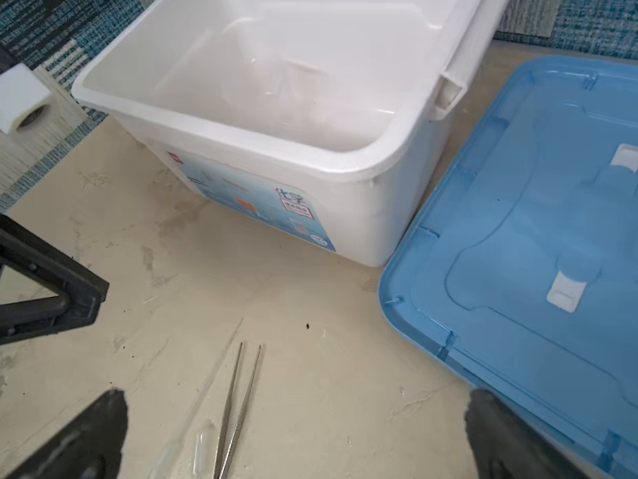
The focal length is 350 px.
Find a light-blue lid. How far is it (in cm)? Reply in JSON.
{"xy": [590, 274], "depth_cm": 27.0}
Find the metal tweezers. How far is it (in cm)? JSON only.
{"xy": [222, 466], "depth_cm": 28.2}
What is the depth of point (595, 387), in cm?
23.5
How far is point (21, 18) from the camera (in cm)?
55.8
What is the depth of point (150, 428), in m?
0.32
